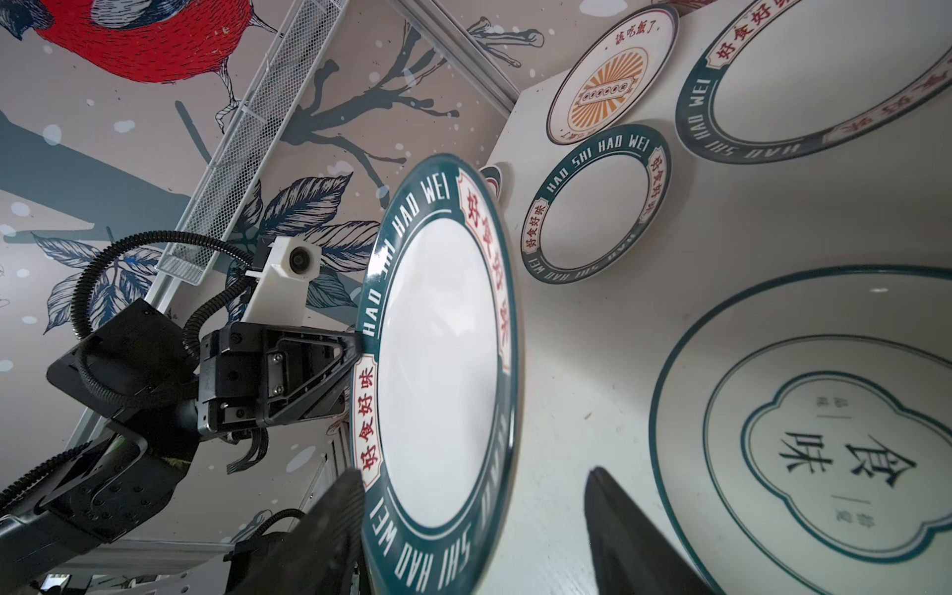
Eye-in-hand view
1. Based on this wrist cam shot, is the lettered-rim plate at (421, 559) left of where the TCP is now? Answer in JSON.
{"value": true}
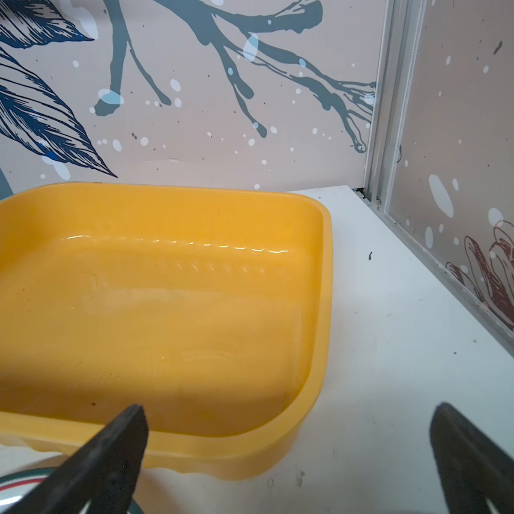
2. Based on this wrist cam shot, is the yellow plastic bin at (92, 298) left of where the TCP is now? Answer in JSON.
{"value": true}
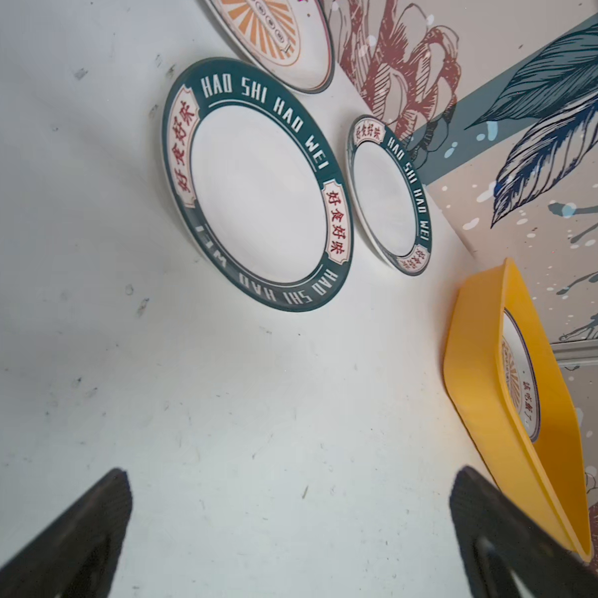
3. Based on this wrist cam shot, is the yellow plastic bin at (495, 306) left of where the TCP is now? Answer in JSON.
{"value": false}
